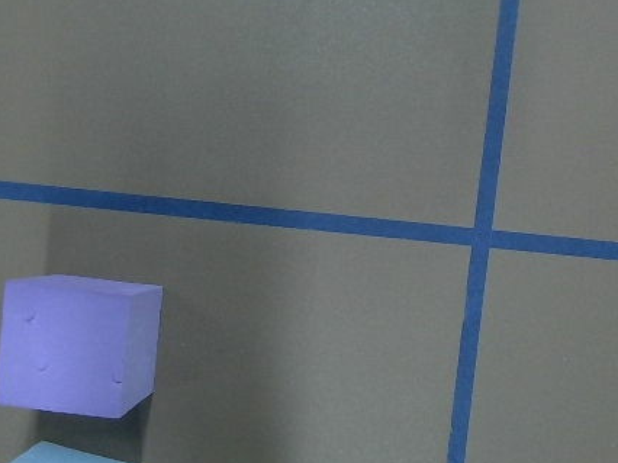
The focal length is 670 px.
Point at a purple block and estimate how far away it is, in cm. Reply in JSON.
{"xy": [79, 337], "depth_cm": 31.7}
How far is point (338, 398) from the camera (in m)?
0.37
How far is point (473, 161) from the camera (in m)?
0.37
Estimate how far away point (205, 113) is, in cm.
36.9
